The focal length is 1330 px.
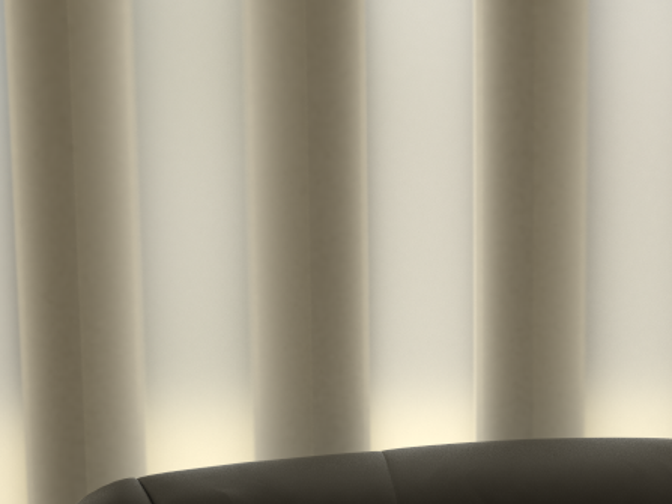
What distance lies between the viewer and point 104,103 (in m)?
3.15

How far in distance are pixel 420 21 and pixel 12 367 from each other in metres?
1.27

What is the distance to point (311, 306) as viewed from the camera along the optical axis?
3220 mm

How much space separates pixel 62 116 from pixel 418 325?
978 millimetres

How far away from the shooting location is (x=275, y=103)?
126 inches

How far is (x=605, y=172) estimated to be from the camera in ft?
10.8

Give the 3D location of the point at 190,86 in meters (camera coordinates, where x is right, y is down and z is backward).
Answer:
(-0.34, -0.38, -3.17)

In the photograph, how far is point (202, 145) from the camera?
3.17 metres

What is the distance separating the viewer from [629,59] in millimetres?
3277

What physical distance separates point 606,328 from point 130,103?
1279 millimetres

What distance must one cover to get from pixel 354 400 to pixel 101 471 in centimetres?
63

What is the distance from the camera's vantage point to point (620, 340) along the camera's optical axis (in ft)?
10.9

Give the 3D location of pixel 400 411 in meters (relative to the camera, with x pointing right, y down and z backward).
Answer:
(0.16, 0.39, -3.26)

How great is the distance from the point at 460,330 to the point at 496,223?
27 cm

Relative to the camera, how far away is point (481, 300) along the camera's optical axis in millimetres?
3265

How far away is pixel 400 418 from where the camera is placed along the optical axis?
326 centimetres

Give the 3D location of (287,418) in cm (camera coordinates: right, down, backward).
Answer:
(-12, 41, -323)

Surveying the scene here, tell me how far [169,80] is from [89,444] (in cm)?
88
